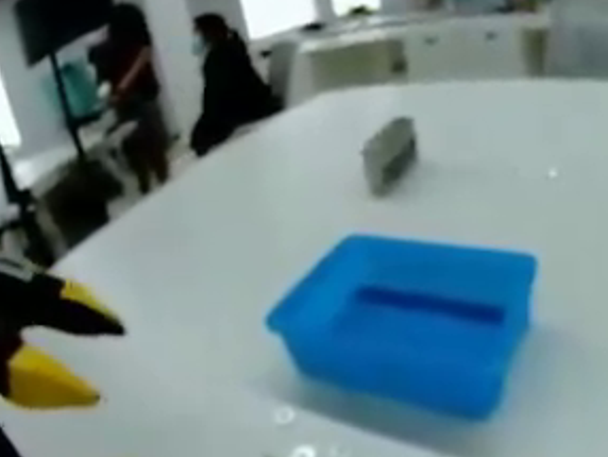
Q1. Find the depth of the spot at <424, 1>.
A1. 412.7 centimetres

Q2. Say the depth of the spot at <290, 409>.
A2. 31.3 centimetres

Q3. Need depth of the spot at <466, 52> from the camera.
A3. 226.9 centimetres

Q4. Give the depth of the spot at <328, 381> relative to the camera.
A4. 32.5 centimetres

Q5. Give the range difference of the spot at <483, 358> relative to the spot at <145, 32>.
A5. -187.3 centimetres

